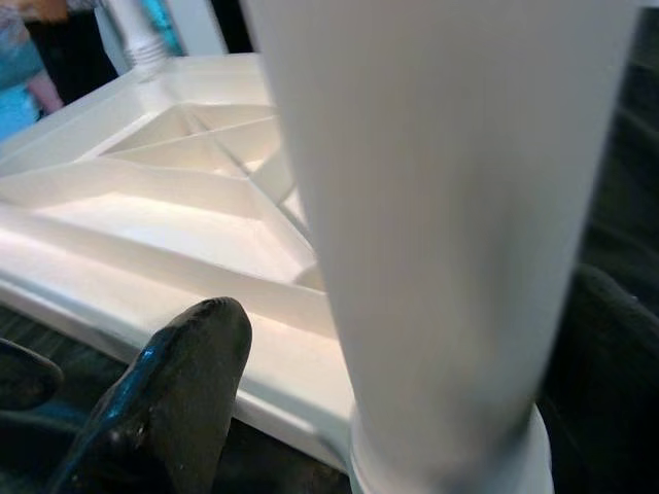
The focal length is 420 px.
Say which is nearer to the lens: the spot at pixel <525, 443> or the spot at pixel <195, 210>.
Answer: The spot at pixel <525, 443>
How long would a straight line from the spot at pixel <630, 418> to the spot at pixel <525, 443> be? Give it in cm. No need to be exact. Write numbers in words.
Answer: Two centimetres
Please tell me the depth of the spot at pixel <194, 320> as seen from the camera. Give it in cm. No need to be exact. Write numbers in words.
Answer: Eight centimetres
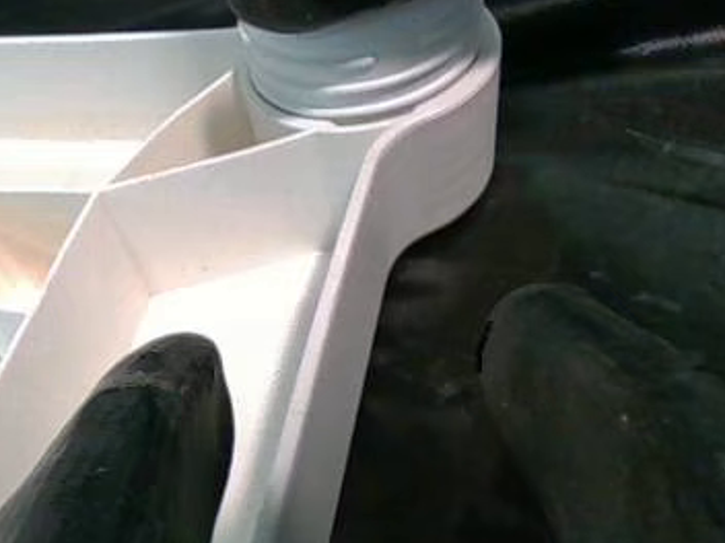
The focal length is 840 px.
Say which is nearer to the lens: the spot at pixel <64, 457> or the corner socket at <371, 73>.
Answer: The spot at pixel <64, 457>
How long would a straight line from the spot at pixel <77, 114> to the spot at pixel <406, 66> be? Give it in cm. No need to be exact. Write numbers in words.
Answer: Nine centimetres
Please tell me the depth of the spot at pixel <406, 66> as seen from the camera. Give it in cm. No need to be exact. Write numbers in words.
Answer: Fifteen centimetres
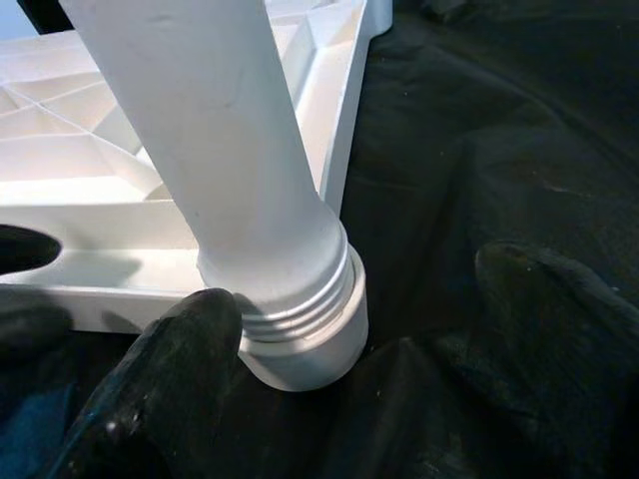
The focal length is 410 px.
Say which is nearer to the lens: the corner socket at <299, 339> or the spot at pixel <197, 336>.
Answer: The spot at pixel <197, 336>
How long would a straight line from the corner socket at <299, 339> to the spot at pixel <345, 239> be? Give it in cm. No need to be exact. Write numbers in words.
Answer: Three centimetres
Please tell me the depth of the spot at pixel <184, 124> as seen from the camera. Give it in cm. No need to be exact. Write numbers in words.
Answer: Eight centimetres
